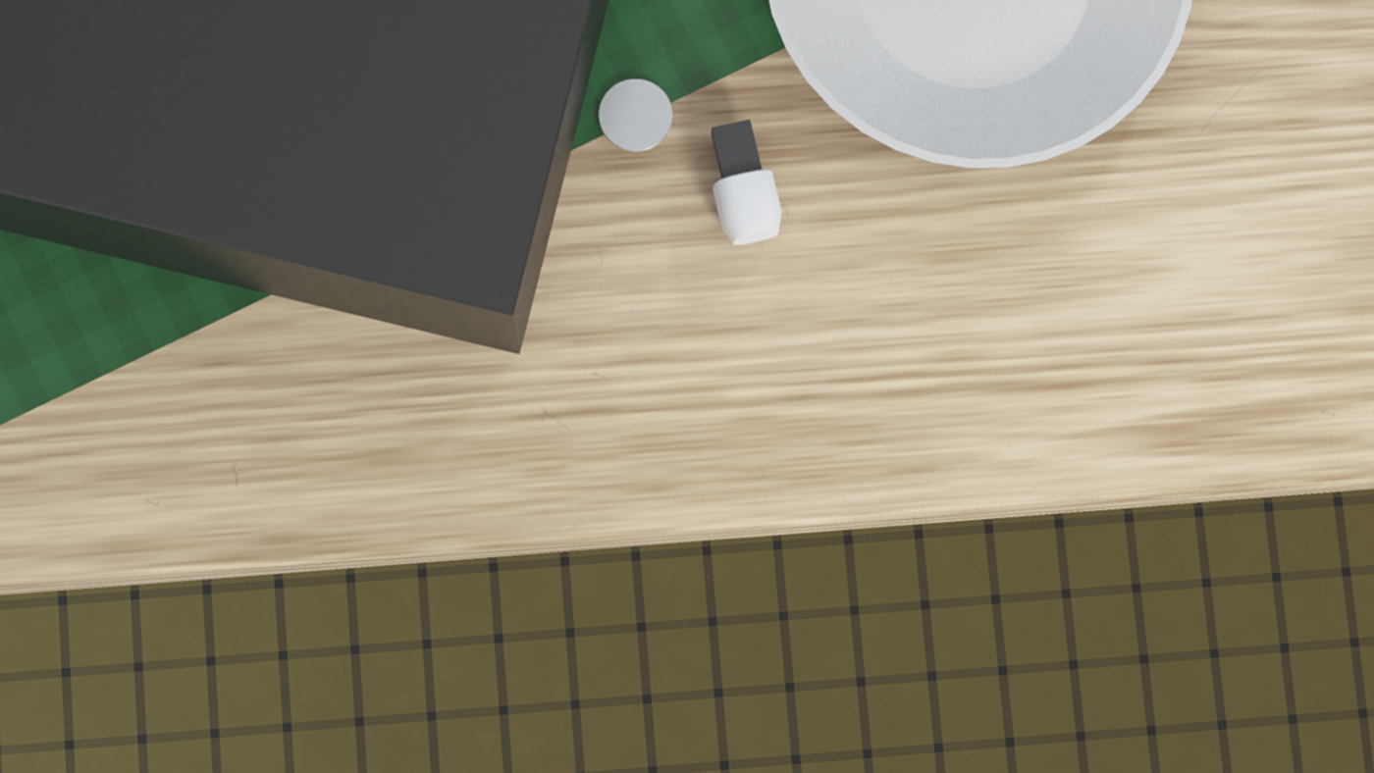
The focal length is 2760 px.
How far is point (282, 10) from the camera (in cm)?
84.6
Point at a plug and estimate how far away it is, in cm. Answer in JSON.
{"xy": [744, 186], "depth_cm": 89.6}
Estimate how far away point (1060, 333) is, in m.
0.91
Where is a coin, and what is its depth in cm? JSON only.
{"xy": [635, 115], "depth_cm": 91.6}
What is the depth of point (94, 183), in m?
0.83
